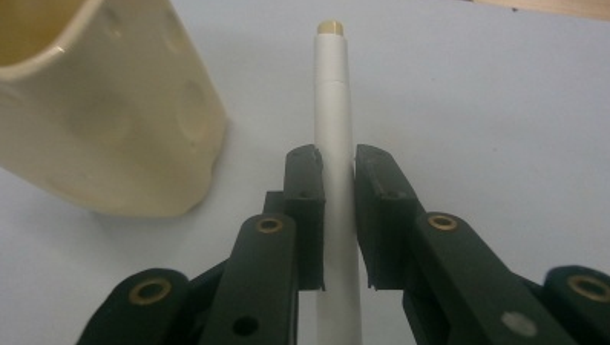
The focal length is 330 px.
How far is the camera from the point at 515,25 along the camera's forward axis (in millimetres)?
231

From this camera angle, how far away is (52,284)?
18.1cm

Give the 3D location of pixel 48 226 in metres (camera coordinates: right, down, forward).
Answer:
(-0.152, 0.032, 0.199)

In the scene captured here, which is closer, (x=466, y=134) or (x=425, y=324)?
(x=425, y=324)

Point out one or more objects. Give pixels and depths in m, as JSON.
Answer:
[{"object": "pen", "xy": [336, 131], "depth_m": 0.102}]

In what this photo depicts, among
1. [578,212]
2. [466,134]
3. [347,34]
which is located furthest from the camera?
[347,34]

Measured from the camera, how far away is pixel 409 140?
19.6 centimetres

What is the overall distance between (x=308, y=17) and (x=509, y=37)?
14.5cm

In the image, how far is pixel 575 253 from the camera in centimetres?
15.4

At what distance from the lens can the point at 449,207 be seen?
6.79 inches

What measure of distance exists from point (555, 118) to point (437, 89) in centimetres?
6.9

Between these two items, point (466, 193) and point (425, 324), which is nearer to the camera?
point (425, 324)

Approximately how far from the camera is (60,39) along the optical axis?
99mm

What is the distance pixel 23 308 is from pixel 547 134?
11.86 inches

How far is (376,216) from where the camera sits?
78 mm

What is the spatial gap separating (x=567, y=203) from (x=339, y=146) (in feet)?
0.465

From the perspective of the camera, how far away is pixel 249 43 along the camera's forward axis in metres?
0.256

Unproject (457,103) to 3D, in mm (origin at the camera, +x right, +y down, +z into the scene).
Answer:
(95, -43, 204)
